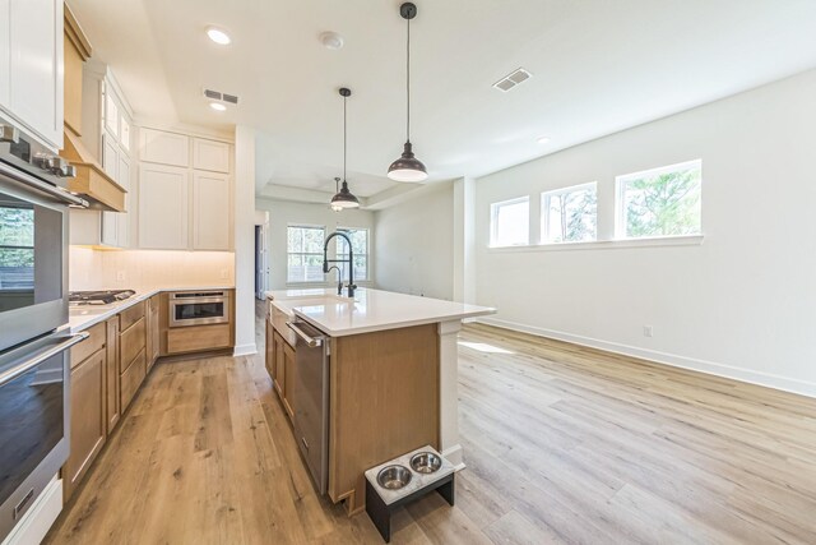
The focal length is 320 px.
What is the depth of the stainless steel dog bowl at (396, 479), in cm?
151.8
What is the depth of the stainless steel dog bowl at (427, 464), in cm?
161.4
